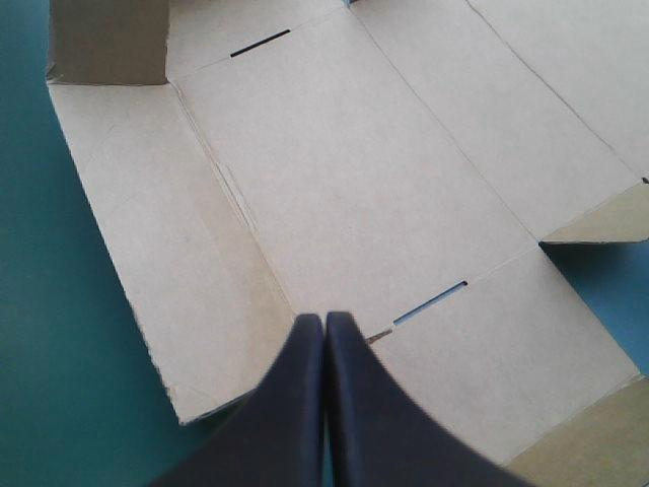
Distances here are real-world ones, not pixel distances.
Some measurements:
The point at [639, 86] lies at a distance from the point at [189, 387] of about 41.8 centimetres.
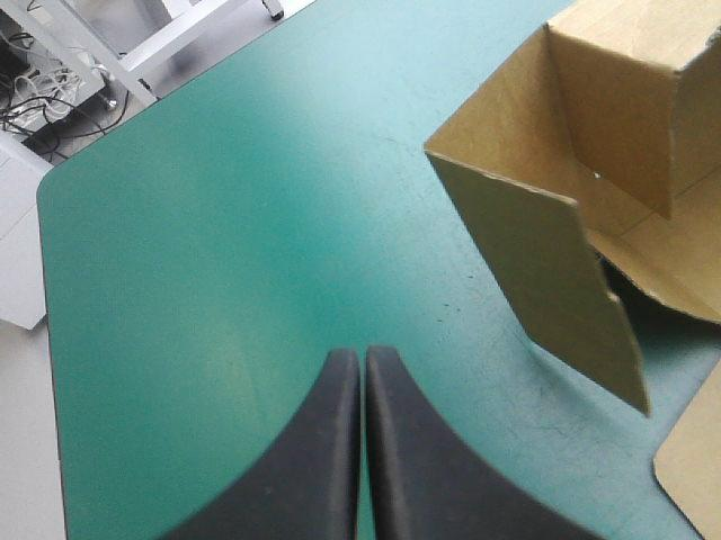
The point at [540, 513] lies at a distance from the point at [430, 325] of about 37.9 centimetres.
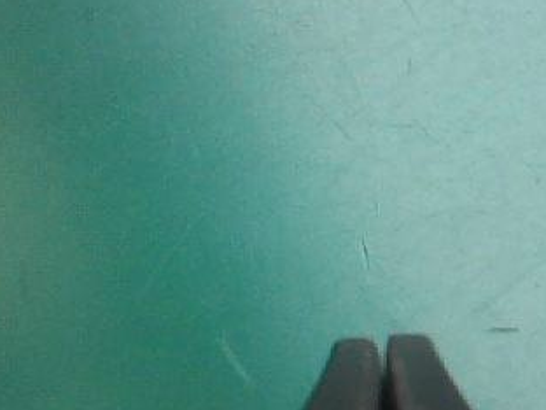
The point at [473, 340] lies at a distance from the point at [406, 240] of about 4.0 centimetres.
